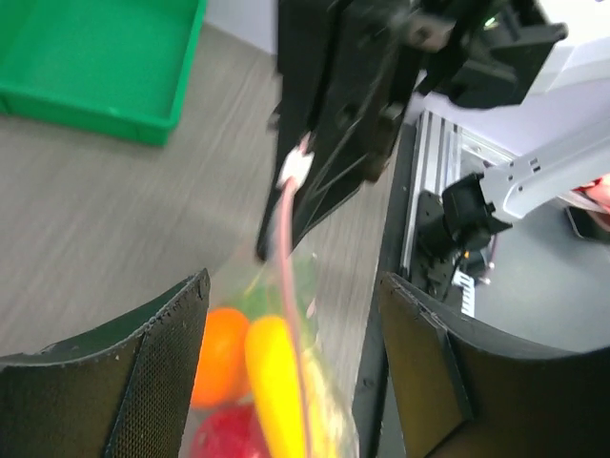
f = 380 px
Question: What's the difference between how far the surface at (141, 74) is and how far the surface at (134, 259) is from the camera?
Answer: 4.7 inches

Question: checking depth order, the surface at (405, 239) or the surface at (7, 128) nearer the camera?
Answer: the surface at (7, 128)

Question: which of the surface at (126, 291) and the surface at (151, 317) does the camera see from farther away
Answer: the surface at (126, 291)

